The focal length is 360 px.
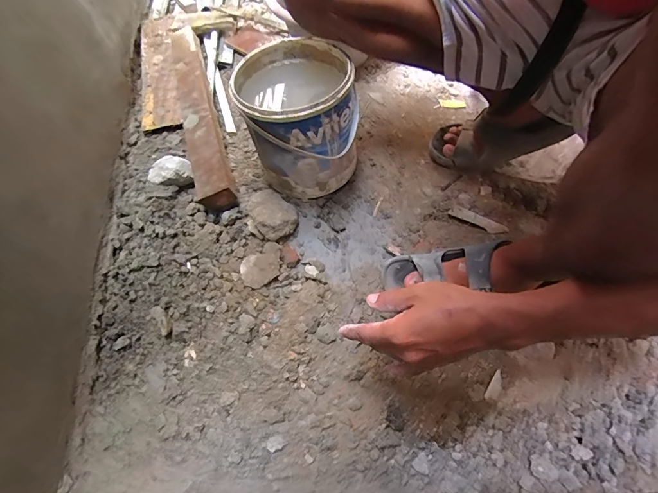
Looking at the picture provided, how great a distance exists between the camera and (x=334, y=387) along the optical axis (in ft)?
1.668

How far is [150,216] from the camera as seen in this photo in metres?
0.630

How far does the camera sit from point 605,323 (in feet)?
0.958

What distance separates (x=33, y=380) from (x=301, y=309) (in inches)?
13.08

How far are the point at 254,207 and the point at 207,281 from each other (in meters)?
0.141

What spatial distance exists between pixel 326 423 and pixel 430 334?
0.802 feet

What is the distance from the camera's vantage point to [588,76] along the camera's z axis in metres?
0.361

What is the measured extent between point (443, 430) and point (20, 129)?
0.677m

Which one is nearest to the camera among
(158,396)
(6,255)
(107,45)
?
(6,255)

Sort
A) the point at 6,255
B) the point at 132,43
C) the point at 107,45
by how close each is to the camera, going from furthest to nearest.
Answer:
the point at 132,43
the point at 107,45
the point at 6,255

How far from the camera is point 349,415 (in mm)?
490

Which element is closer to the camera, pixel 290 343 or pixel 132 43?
pixel 290 343

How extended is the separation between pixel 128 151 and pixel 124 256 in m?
0.245

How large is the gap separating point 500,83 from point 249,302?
1.535 feet

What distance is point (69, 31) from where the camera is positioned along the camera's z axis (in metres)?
0.611

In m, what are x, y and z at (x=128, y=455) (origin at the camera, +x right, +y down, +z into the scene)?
(-0.257, 0.269, 0.468)

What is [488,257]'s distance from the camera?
0.489 meters

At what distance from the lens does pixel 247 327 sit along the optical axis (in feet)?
1.763

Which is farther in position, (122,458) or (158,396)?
(158,396)

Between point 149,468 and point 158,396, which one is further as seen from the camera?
point 158,396

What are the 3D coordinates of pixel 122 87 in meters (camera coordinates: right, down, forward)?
(-0.426, -0.328, 0.751)

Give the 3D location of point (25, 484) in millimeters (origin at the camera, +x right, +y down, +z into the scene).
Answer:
(-321, 252, 385)

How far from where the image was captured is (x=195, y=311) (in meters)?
0.559
